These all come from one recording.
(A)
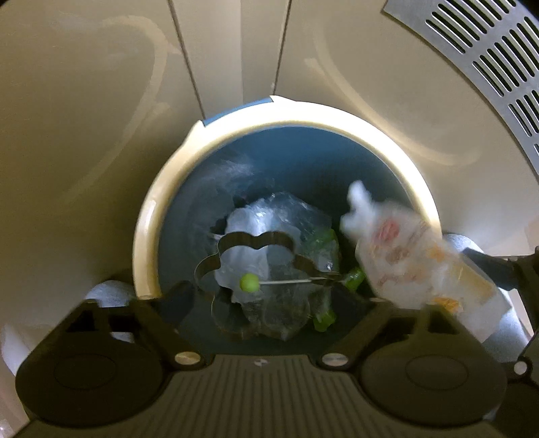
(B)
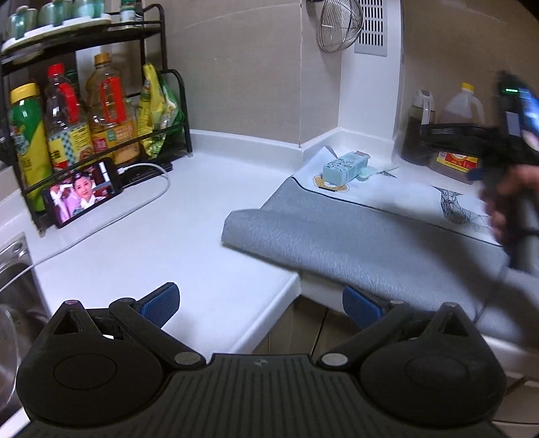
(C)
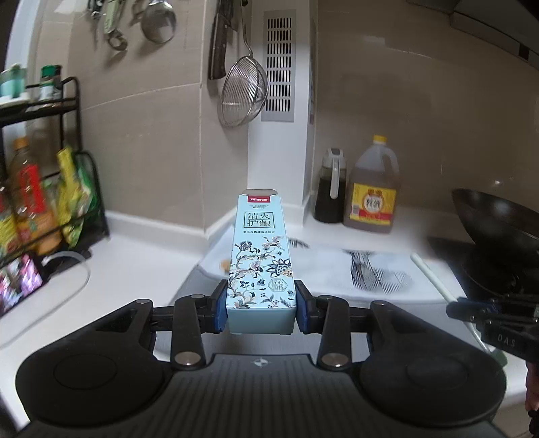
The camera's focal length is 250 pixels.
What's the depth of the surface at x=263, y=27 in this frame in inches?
19.1 inches

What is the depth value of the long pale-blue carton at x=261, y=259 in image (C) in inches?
6.2 inches

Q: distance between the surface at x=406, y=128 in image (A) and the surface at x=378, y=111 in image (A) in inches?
1.2 inches

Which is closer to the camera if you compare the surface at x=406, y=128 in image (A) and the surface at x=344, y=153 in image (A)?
the surface at x=406, y=128 in image (A)

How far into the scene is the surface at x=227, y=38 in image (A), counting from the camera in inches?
7.1 inches

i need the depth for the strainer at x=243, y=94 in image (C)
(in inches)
17.9 inches

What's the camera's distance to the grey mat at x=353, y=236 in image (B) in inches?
12.7 inches

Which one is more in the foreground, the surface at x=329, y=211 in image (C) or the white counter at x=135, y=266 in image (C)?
the white counter at x=135, y=266 in image (C)

